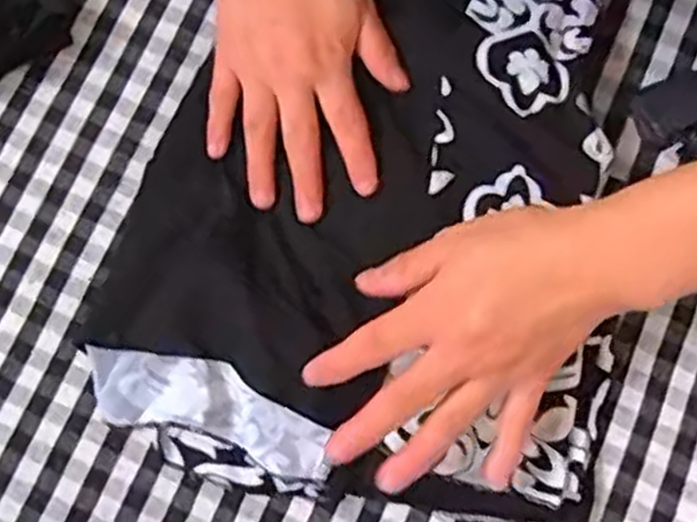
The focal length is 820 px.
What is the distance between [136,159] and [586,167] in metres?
0.263

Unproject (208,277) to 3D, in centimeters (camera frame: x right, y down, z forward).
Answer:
(-8.0, 0.9, 46.4)

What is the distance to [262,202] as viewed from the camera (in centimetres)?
47.6

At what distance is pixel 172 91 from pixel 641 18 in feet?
0.966

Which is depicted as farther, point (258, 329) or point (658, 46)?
point (658, 46)

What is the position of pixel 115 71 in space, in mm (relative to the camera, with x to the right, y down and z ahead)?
(-145, -118, 496)

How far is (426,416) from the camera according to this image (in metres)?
0.413

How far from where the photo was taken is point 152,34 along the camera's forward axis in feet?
1.647

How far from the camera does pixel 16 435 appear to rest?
1.533ft

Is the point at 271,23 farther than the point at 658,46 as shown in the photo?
No

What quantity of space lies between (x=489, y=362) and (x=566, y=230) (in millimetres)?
73

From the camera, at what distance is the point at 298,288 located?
0.457m

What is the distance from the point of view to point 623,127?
0.490 m

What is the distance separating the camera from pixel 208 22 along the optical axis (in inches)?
19.88

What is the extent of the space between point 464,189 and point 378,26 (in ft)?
0.346

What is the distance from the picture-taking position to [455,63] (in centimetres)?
46.5

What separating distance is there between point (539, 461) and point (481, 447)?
0.102 ft

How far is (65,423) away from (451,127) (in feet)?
0.907

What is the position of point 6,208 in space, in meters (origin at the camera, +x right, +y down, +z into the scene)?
(-0.205, -0.032, 0.481)

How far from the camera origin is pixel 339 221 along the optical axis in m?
0.467
